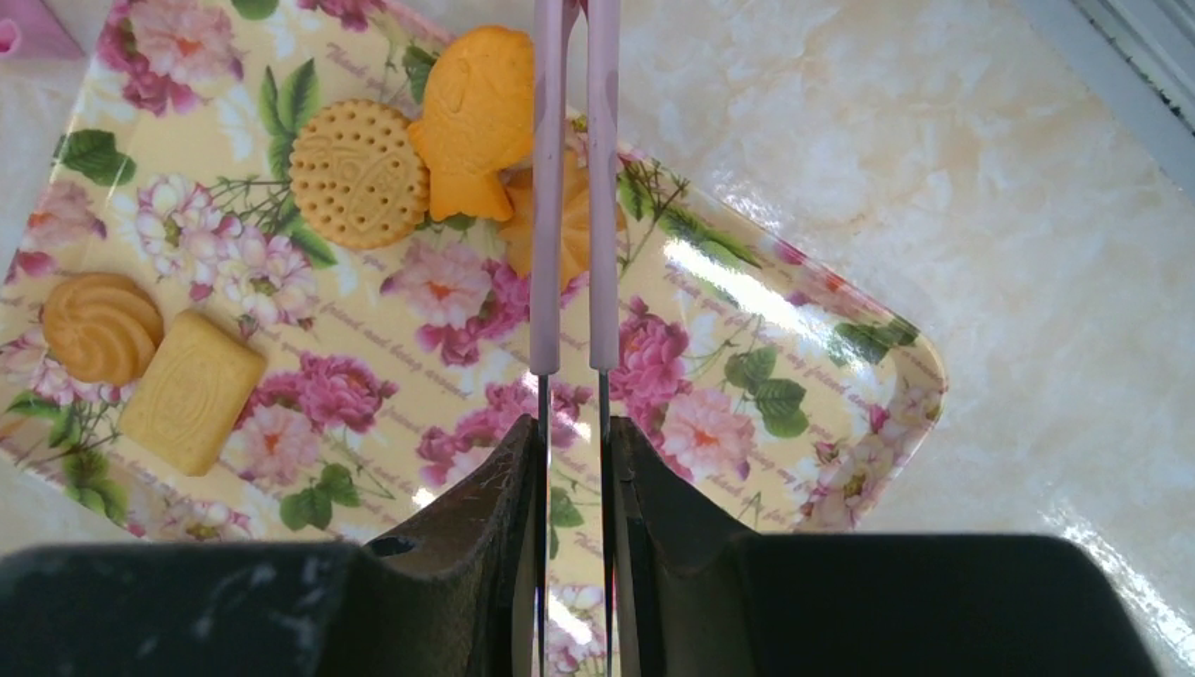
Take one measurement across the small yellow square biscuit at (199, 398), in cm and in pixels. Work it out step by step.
Real span ≈ 3.5 cm
Edge pixels: (148, 370), (235, 418)
Span in pixels = √((235 - 148)² + (418 - 370)²) = 99 px
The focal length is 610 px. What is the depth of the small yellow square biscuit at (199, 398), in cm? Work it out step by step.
Depth = focal length × real span / span in pixels = 610 × 3.5 / 99 = 21.6 cm
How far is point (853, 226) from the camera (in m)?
0.203
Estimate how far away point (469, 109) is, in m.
0.178
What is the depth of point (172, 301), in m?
0.220
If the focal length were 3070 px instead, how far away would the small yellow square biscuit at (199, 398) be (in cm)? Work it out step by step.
Depth = focal length × real span / span in pixels = 3070 × 3.5 / 99 = 108.5 cm
